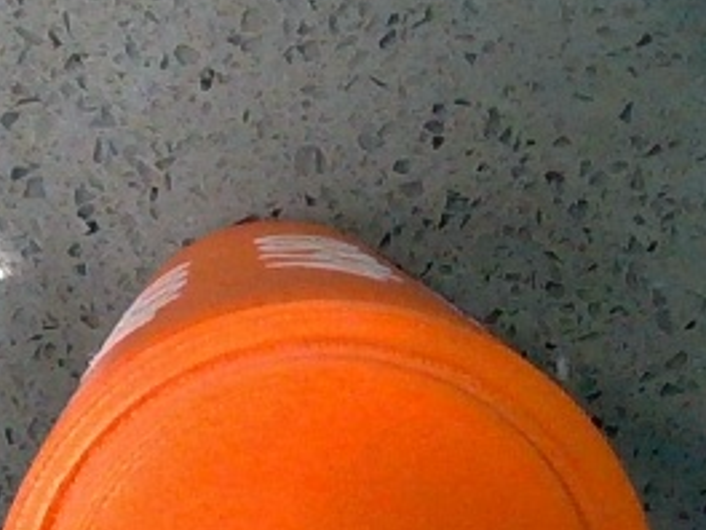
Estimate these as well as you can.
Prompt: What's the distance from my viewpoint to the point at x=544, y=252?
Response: 0.152 meters

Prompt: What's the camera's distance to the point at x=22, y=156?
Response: 0.142 meters

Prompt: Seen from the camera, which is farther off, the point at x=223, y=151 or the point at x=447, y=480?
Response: the point at x=223, y=151

